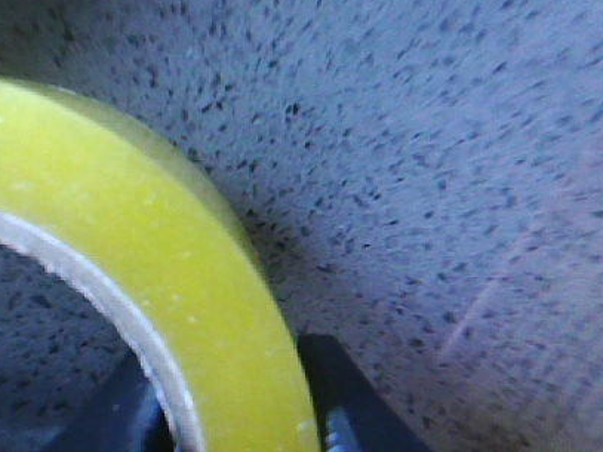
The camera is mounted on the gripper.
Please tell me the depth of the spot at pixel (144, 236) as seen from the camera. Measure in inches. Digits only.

3

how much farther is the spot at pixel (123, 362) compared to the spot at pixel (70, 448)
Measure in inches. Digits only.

1

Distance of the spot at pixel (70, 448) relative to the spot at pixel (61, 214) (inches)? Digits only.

1

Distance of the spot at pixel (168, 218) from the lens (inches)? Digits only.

3

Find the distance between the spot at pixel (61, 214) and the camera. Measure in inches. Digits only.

3

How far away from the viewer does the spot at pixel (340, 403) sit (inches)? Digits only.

4

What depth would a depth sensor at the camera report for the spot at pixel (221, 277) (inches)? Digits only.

3

